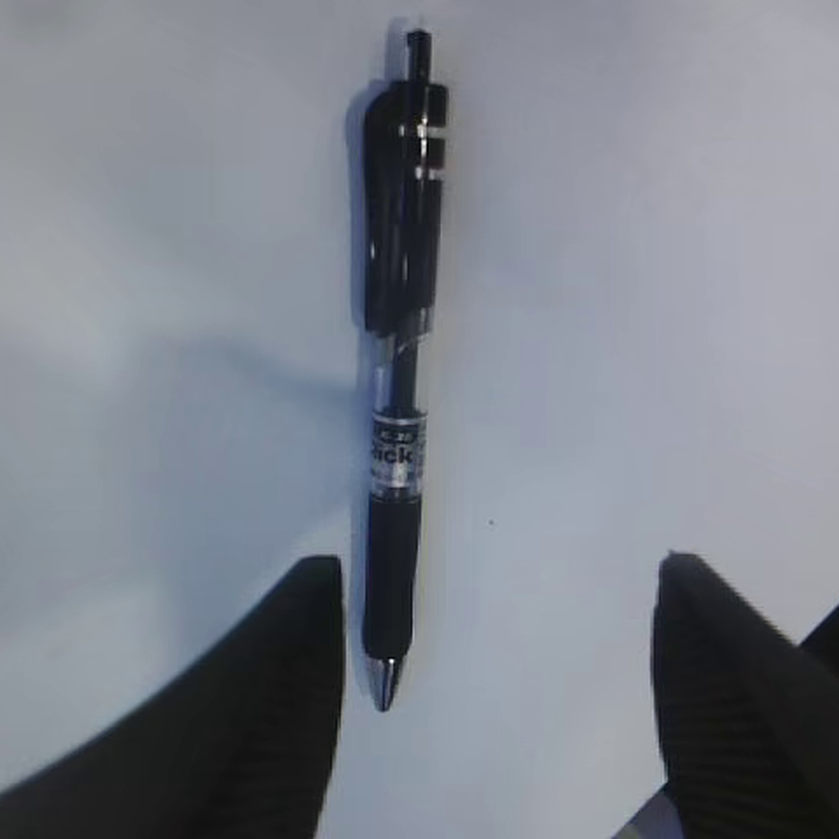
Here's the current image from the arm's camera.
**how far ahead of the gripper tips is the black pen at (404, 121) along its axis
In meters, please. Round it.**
0.07 m

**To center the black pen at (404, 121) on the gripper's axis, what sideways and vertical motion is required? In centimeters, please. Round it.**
Left by 2 cm, up by 6 cm

